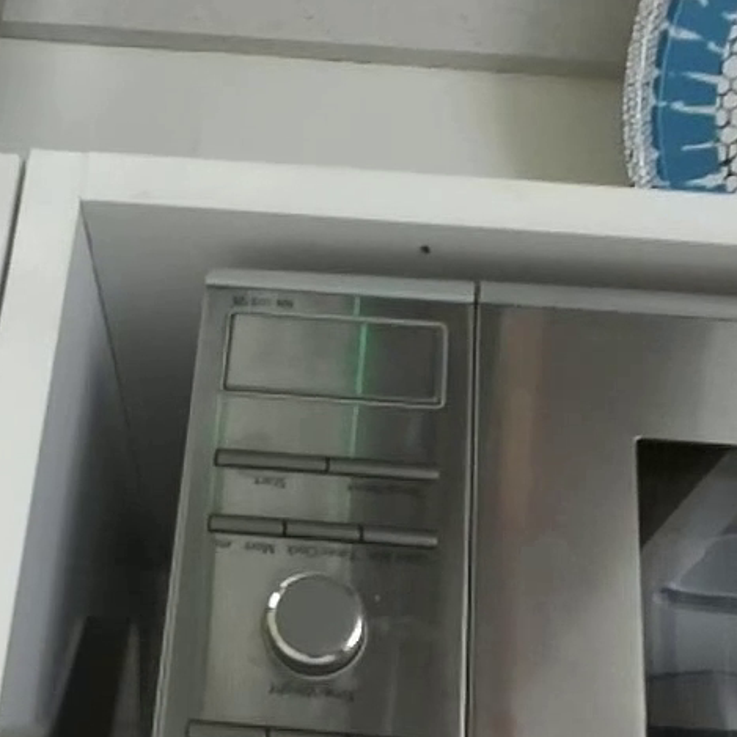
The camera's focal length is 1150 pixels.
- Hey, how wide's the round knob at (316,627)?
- about 27 millimetres
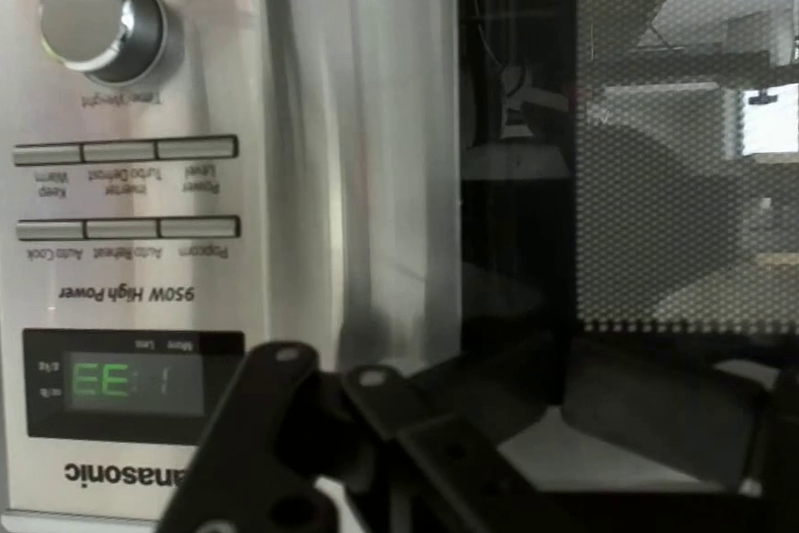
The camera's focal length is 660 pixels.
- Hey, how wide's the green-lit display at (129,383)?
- about 16 millimetres
